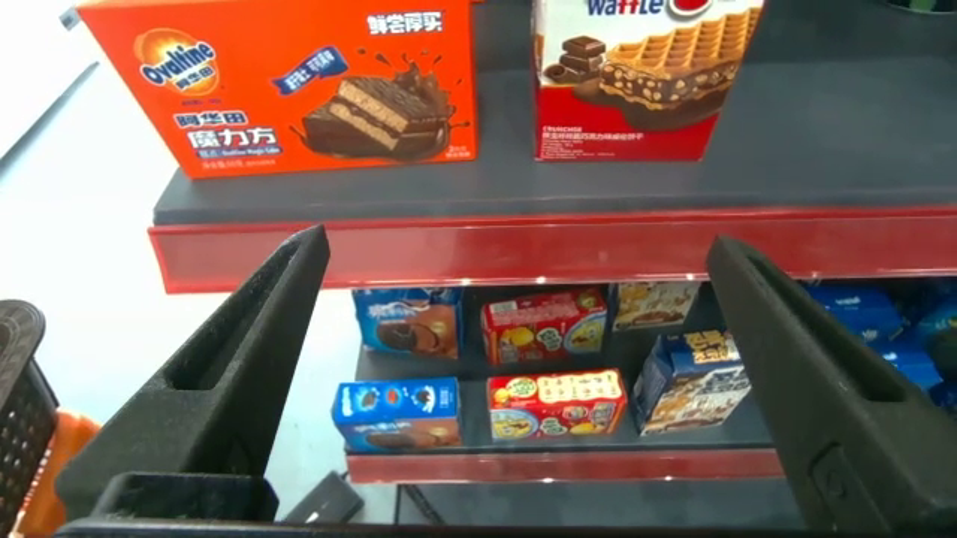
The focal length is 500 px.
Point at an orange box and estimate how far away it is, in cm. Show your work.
Location: (284, 82)
Opposite edges: (132, 89), (474, 89)
Size in the image = 474 − 132 = 342 px
Actual size ≈ 16.0 cm
Depth = focal length × actual size / size in the image = 500 × 16.0 / 342 = 23.4 cm
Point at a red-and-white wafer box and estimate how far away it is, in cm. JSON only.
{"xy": [643, 75], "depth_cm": 23.2}
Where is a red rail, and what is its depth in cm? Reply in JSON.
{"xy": [897, 245], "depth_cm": 25.9}
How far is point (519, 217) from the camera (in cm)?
24.9
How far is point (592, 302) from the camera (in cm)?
53.6
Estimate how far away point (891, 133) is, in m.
0.29
